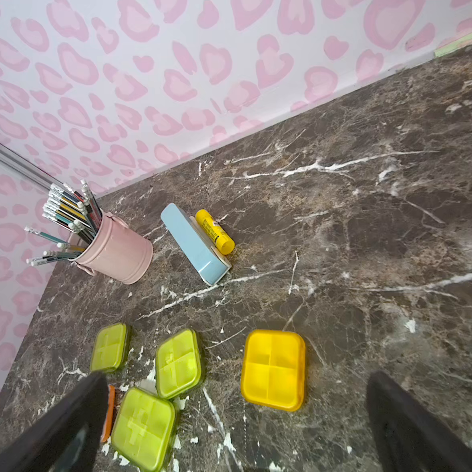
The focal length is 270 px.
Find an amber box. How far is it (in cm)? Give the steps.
Pixel: (272, 369)
Edge pixels: (242, 368), (305, 373)
Size in the image = √((305 − 242)² + (373 − 368)²) = 63 px
Real size ≈ 7.1 cm
Depth = focal length × real size ÷ size in the image = 270 × 7.1 ÷ 63 = 30.4 cm
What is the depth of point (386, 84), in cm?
40.2
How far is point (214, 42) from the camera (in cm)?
44.0
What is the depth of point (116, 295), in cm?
52.9
